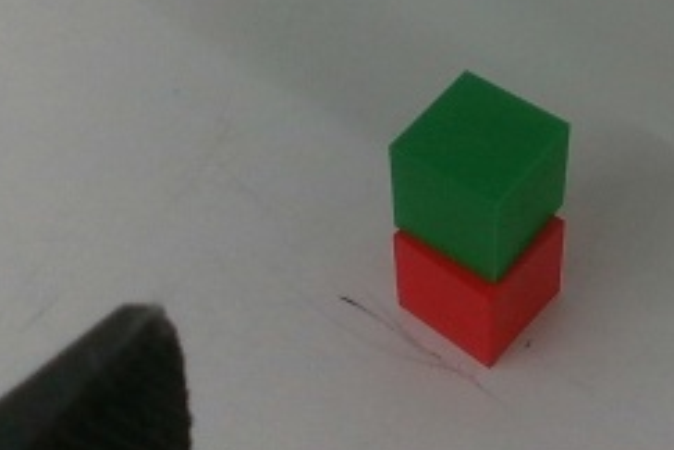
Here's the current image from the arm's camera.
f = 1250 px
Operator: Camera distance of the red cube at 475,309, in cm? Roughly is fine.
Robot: 49cm.
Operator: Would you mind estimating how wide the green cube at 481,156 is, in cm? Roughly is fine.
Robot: 7cm.
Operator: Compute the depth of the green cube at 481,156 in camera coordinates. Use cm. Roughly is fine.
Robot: 45cm.
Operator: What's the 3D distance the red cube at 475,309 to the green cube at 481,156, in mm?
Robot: 74mm.
